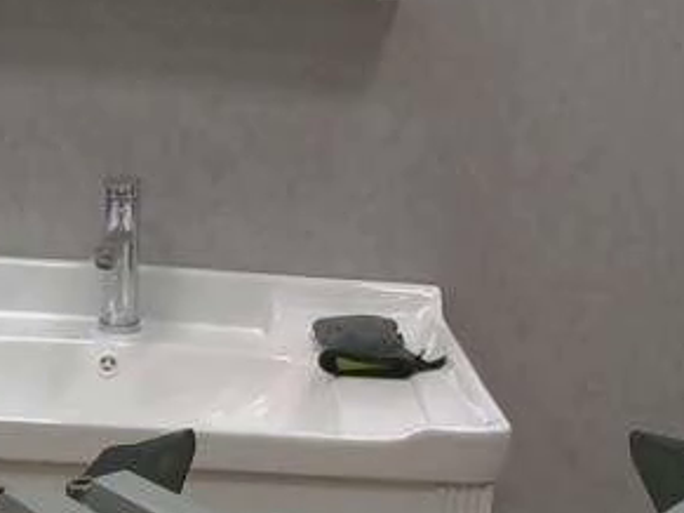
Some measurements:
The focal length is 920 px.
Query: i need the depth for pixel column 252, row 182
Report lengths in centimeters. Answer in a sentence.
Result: Seen from the camera, pixel column 252, row 182 lies at a depth of 118.2 centimeters.
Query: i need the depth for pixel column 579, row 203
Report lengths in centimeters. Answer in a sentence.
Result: Seen from the camera, pixel column 579, row 203 lies at a depth of 120.3 centimeters.
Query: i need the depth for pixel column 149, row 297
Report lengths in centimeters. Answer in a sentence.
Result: Seen from the camera, pixel column 149, row 297 lies at a depth of 117.3 centimeters.
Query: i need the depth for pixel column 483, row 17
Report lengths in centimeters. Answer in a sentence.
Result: Seen from the camera, pixel column 483, row 17 lies at a depth of 115.5 centimeters.
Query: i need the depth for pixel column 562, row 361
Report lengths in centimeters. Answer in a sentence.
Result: Seen from the camera, pixel column 562, row 361 lies at a depth of 124.1 centimeters.
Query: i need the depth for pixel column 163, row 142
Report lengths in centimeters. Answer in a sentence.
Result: Seen from the camera, pixel column 163, row 142 lies at a depth of 116.7 centimeters.
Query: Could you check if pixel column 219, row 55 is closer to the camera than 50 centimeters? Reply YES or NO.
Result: NO.
